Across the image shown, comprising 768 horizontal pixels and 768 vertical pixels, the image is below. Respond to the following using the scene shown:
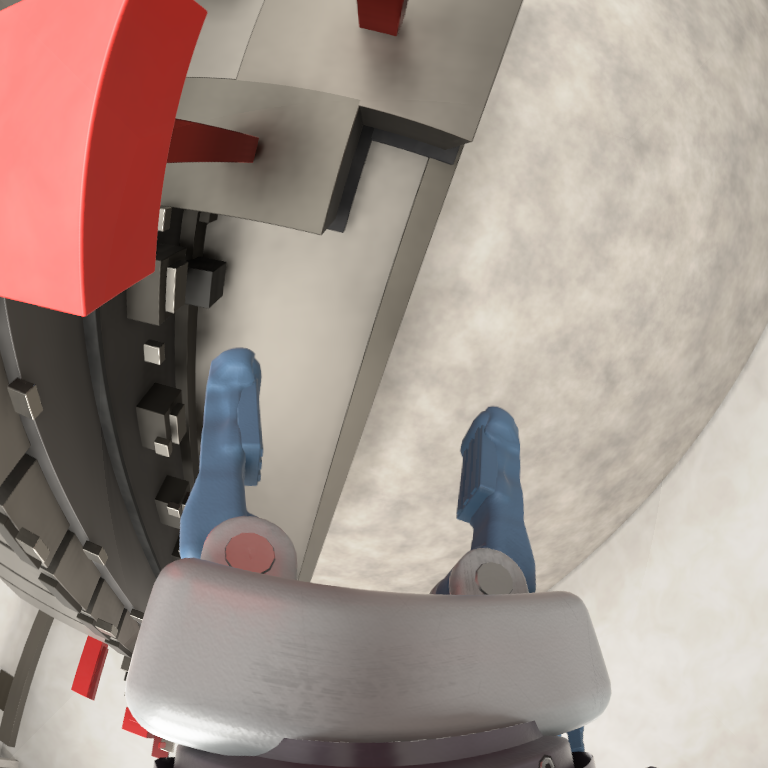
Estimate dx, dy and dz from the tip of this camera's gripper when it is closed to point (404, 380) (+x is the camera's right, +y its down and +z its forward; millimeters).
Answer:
(103, -23, 1603)

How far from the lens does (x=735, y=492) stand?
1614 millimetres

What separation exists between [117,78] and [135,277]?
108 mm

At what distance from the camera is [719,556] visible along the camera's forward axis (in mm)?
1569

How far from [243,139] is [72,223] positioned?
280 millimetres

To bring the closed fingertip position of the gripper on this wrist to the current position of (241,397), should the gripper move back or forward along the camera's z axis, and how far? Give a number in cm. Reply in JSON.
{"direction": "back", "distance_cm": 2.9}

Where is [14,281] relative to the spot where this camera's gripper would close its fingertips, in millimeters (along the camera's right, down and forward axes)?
(-180, -58, -15)

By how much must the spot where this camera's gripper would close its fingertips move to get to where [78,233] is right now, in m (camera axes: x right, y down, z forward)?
(-0.122, -0.069, -0.020)

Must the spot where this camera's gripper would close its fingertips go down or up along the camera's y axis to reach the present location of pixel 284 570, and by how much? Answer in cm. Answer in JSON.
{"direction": "down", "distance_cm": 2.7}

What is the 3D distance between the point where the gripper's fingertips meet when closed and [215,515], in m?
0.07

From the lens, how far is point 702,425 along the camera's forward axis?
6.642 feet

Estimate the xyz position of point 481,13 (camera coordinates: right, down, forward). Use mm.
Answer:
(117, -443, 258)

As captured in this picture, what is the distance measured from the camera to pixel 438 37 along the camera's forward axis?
0.923ft

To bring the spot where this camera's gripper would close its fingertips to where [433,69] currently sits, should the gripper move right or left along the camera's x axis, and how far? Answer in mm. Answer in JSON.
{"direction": "right", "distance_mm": 63}

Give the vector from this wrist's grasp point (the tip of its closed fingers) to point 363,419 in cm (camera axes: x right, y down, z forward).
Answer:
(-4.1, 7.4, 69.3)

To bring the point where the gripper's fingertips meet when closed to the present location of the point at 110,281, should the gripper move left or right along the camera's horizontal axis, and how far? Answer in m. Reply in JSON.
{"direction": "left", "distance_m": 0.129}

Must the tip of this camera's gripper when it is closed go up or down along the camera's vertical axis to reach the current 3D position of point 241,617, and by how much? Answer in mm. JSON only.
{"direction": "down", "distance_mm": 22}

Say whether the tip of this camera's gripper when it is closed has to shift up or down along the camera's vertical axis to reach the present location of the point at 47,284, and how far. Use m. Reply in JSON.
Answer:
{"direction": "up", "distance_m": 0.053}

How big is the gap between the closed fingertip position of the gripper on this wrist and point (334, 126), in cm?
38.2
